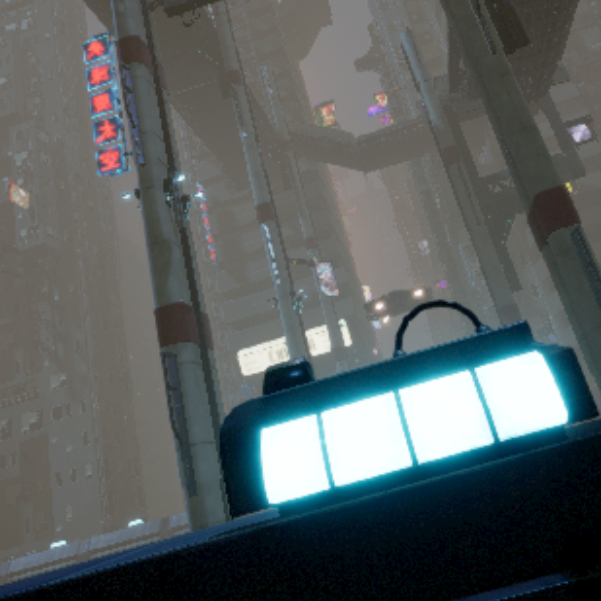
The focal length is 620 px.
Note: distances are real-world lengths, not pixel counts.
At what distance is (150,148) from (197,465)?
891 cm

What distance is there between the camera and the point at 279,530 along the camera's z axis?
7.58ft

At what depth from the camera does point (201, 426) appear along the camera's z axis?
1632 centimetres

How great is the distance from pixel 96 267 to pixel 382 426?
75106 mm

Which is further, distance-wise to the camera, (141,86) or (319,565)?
(141,86)

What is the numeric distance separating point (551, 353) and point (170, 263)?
1582 cm

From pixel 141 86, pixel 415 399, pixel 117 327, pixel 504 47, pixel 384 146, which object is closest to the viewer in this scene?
pixel 415 399

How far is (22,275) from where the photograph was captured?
2546 inches

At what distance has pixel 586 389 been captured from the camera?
2161 mm

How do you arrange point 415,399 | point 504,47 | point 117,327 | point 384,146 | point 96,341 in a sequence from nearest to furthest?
1. point 415,399
2. point 504,47
3. point 384,146
4. point 96,341
5. point 117,327

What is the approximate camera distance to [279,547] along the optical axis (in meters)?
2.30

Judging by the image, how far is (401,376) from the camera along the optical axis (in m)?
2.32

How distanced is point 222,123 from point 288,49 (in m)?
27.2

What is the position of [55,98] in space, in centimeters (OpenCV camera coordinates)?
(-2881, -2405, 7242)

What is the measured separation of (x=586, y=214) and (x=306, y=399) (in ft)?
182

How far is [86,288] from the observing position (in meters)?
68.2

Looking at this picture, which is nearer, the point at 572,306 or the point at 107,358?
the point at 572,306

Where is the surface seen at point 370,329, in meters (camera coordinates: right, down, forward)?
(7.68, 2.81, 68.01)

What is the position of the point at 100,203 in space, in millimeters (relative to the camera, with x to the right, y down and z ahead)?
(-23885, -11997, 75303)

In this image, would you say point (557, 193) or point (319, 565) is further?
point (557, 193)

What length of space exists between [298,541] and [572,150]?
34339 millimetres

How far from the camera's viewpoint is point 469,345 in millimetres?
2278

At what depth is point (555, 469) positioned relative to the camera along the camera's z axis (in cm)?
214
